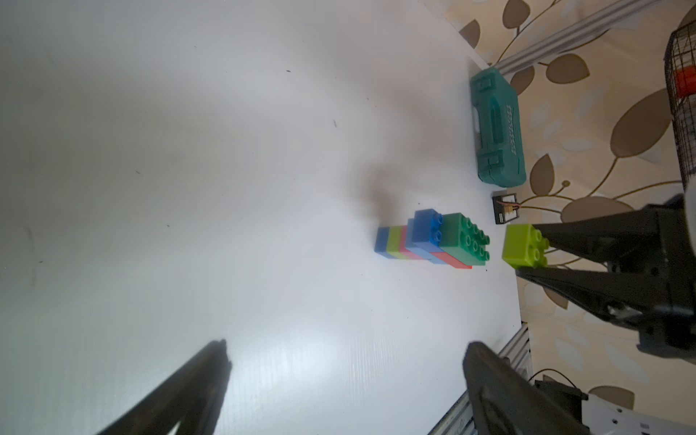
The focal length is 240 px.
**would 370mm of forward travel leave the gripper short of the blue brick near (426,219)
Answer in JSON.**
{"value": false}

**From fingertips to the blue building block near (382,233), what's the distance in mm? Answer in JSON.**
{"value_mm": 221}

**Does aligning the hand with the blue brick near (426,219) involve moving right? Answer in JSON.**
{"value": true}

